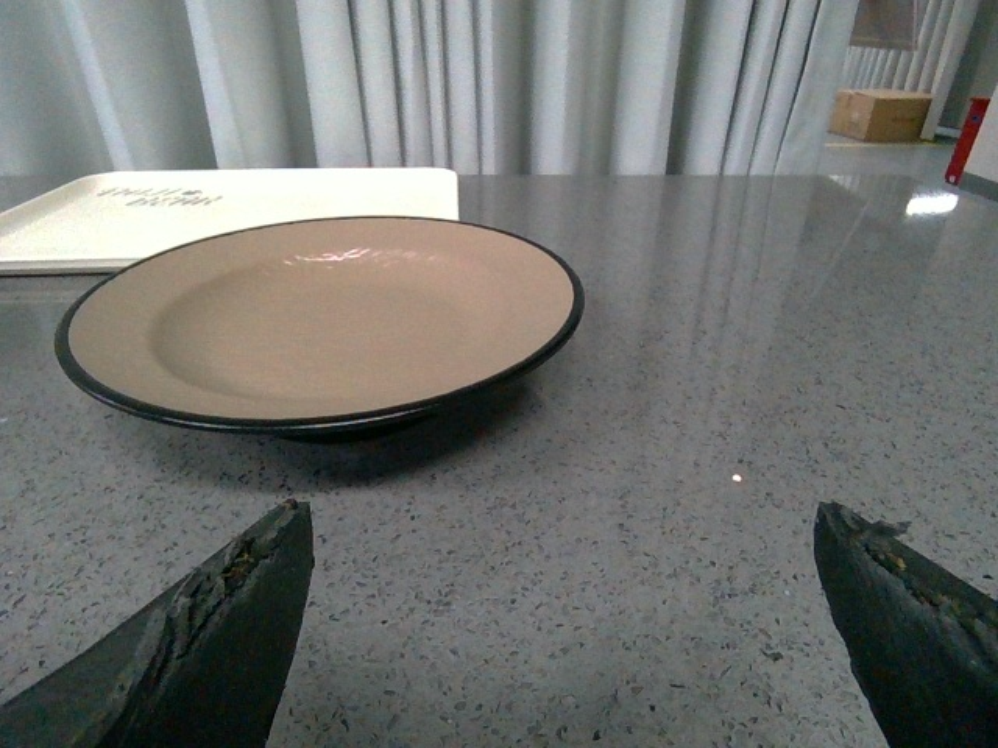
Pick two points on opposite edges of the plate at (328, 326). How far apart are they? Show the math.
True size ≈ 21.0 cm
Edges: (56, 351), (583, 303)
Apparent size = √((583 - 56)² + (351 - 303)²) = 529 px
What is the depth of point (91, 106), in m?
0.67
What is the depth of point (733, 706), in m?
0.16
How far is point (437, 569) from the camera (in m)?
0.20
